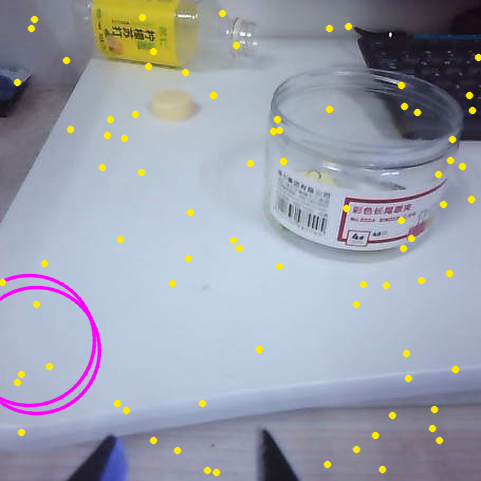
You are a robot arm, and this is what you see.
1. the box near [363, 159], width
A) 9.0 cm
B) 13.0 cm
A) 9.0 cm
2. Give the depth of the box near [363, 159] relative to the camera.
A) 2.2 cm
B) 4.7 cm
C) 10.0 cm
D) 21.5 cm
D) 21.5 cm
